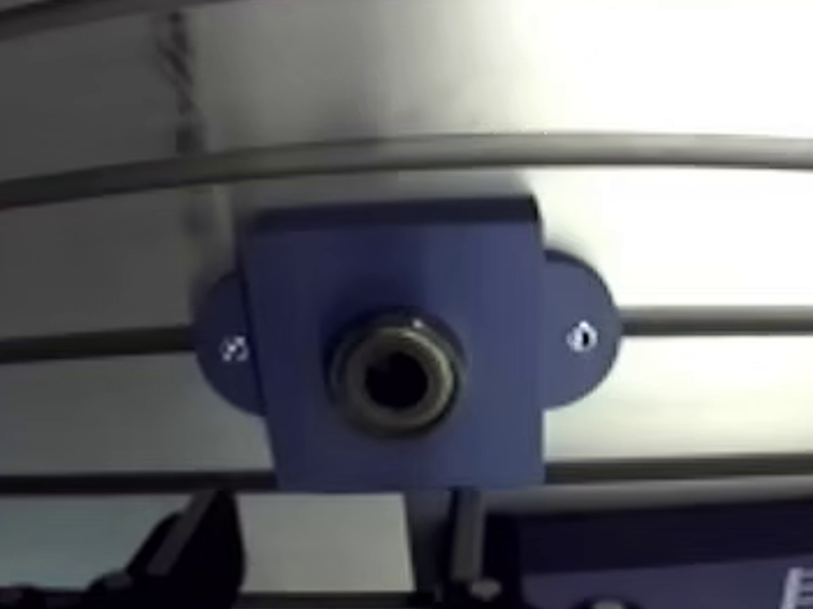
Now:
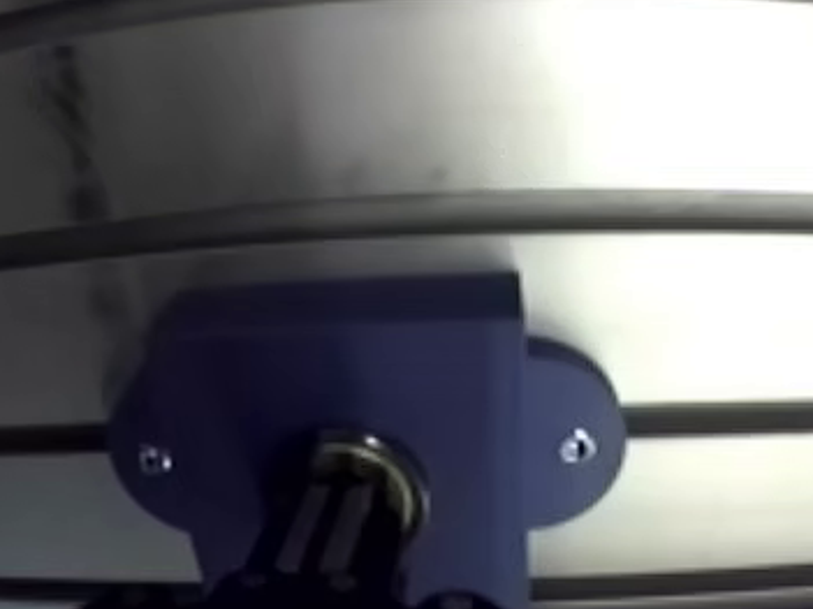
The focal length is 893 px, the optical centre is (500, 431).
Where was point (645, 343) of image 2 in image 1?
[636, 256]
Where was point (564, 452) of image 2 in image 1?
[571, 341]
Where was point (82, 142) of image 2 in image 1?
[186, 89]
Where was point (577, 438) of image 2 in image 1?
[582, 330]
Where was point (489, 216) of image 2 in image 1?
[512, 153]
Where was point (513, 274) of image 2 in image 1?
[531, 198]
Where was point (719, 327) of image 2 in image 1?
[695, 244]
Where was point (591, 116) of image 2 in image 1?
[593, 75]
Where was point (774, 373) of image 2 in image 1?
[741, 283]
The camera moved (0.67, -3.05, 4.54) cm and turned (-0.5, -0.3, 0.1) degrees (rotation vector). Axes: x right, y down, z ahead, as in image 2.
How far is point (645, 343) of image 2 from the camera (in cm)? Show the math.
Same point in image 1: (636, 256)
Lens distortion: small
With the camera's turn undone = (636, 256) rotated by (0.5, 0.3, -0.1) degrees = (641, 248)
Parallax in y = 248 - 343 = -95 px
Pixels from centre = 248 - 431 = -183 px
Depth = (focal length * move down - pixels from centre * move ahead) / parallax = (893 * (-3.05) - (-183) * 4.54) / (-95) = (-2723.65 - (-830.82)) / (-95) = -1892.83 / (-95) = 19.9 cm
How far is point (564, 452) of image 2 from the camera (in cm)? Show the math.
Same point in image 1: (571, 341)
Lens distortion: small
With the camera's turn undone = (571, 341) rotated by (0.5, 0.3, -0.1) degrees = (576, 333)
Parallax in y = 333 - 452 = -119 px
Pixels from centre = 333 - 431 = -98 px
Depth = (focal length * move down - pixels from centre * move ahead) / parallax = (893 * (-3.05) - (-98) * 4.54) / (-119) = (-2723.65 - (-444.92)) / (-119) = -2278.73 / (-119) = 19.1 cm
